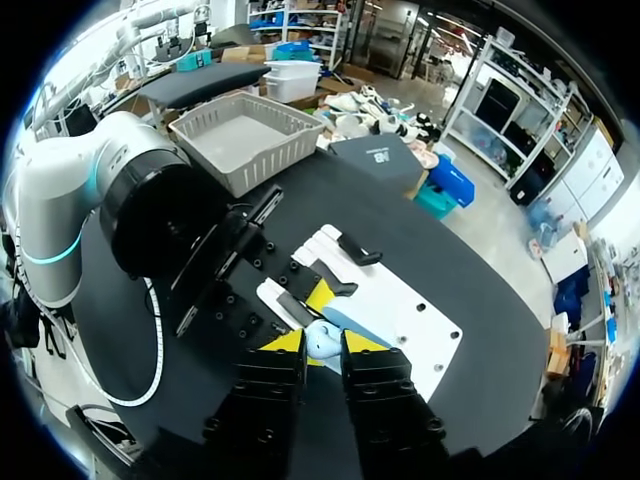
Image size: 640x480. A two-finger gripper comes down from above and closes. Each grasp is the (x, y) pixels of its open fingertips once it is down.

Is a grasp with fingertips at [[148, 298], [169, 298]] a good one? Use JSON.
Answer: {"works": true}

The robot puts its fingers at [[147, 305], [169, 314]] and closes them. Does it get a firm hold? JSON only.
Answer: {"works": true}

